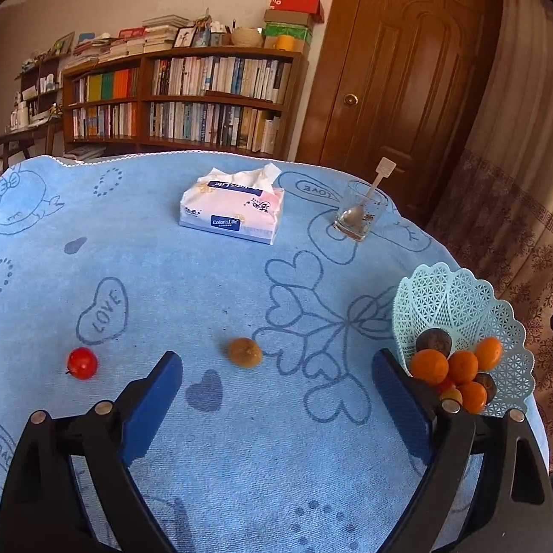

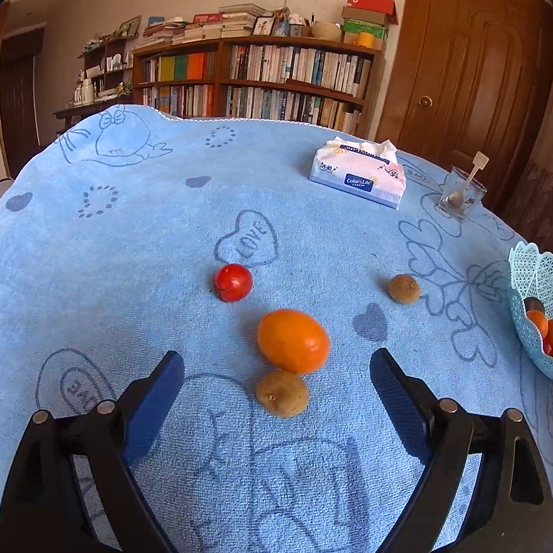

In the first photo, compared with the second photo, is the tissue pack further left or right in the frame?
left
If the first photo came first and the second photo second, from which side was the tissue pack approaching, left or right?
left
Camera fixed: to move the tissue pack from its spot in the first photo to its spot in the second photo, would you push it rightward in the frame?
yes
